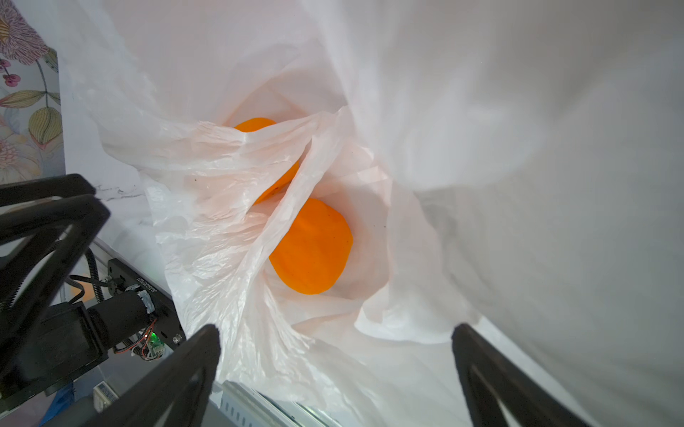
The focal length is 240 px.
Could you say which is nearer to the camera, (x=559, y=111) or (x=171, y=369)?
(x=171, y=369)

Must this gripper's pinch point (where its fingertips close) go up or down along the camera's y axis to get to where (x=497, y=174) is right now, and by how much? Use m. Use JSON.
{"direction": "up", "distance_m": 0.069}

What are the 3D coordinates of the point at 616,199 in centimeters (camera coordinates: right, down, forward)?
(17.7, -0.1, 14.9)

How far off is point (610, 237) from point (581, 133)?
6.5 cm

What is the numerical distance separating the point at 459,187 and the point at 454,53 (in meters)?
0.090

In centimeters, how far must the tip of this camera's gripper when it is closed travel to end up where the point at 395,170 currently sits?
13.9

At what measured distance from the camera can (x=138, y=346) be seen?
1.401 feet

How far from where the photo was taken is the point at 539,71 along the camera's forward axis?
15.3cm

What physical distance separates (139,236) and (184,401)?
38.9 cm

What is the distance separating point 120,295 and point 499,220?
494mm

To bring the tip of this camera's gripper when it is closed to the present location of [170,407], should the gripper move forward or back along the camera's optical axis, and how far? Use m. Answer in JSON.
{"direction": "back", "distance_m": 0.024}

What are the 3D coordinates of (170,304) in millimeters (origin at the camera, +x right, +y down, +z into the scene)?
(-247, 147, 365)

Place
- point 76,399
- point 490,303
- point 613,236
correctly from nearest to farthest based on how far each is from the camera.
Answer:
point 613,236, point 490,303, point 76,399

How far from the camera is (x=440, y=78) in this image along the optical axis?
175mm

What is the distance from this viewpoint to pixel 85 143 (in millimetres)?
394

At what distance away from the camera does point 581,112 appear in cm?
14.9

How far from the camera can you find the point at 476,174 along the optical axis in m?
0.177

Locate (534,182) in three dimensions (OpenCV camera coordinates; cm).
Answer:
(13.9, -1.2, 16.4)

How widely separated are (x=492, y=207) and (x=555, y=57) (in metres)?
0.095

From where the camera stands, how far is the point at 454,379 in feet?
0.689

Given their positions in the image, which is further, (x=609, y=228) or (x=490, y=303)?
(x=490, y=303)

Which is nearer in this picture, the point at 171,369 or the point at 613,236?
the point at 171,369

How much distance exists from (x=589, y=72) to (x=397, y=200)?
13.7 centimetres

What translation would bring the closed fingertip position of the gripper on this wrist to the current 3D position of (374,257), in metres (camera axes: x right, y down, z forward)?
(0.040, -0.003, 0.125)

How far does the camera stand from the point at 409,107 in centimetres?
18.6

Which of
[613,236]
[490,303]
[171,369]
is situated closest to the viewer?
[171,369]

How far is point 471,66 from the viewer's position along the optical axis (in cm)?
16.7
